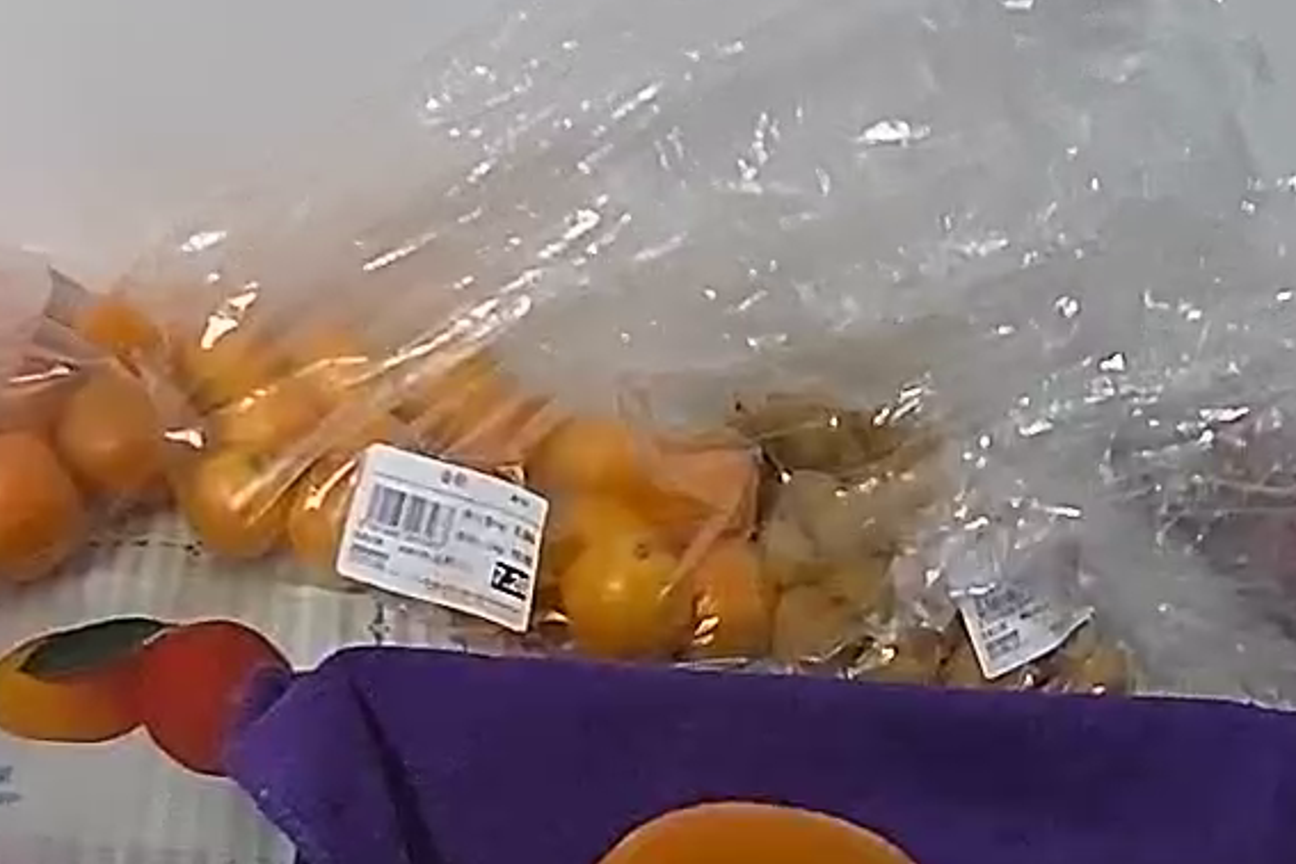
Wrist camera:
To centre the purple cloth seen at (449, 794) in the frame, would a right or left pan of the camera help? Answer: left
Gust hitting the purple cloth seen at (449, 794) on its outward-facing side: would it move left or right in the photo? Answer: right
